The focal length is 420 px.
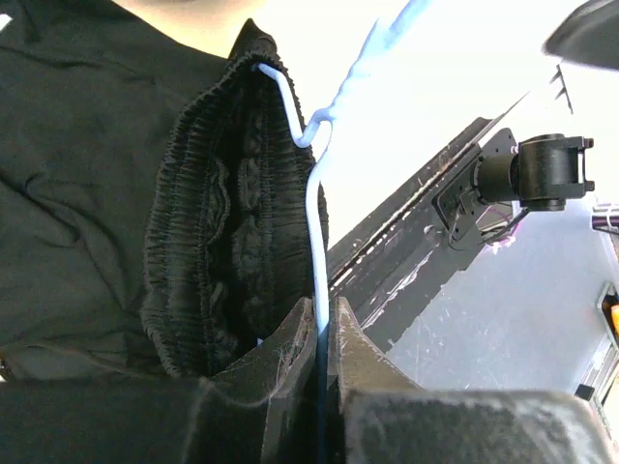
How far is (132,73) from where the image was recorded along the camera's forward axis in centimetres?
34.6

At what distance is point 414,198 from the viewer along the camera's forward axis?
511 millimetres

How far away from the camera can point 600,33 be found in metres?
0.102

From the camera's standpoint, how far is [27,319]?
1.023 ft

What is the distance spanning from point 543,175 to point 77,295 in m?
0.469

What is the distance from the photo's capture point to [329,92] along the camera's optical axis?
444 millimetres

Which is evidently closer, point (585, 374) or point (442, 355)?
point (442, 355)

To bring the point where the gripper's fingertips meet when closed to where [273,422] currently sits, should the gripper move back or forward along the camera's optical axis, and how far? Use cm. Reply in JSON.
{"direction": "back", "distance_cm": 9.8}

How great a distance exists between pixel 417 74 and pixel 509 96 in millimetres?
202

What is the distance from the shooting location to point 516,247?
0.618 metres

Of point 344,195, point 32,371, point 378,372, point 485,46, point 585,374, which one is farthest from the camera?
point 585,374

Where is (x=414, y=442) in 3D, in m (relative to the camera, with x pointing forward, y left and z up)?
(0.030, -0.008, -0.016)

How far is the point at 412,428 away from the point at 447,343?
548 mm

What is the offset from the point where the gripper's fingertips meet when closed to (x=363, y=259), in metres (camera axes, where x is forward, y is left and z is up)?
(0.317, -0.055, -0.004)

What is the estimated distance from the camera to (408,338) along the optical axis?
49.6 centimetres

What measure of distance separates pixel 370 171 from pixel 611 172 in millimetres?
267

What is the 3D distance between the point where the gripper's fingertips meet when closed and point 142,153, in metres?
0.262

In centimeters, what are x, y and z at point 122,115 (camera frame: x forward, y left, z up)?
(34.2, 14.7, 9.2)

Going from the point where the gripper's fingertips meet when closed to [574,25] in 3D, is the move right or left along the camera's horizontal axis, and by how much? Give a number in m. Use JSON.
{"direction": "right", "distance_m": 0.061}

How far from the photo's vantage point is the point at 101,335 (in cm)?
33.5

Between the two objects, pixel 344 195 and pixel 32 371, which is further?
pixel 344 195

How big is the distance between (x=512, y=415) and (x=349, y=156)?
44.1 cm

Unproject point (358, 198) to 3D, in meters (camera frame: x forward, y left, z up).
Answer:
(0.465, -0.056, 0.037)

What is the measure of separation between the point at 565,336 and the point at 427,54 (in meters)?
0.544

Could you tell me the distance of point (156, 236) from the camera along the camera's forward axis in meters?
0.200

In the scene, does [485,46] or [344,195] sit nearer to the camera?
[344,195]

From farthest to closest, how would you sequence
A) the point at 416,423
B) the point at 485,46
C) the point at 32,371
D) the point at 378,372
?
the point at 485,46
the point at 32,371
the point at 378,372
the point at 416,423
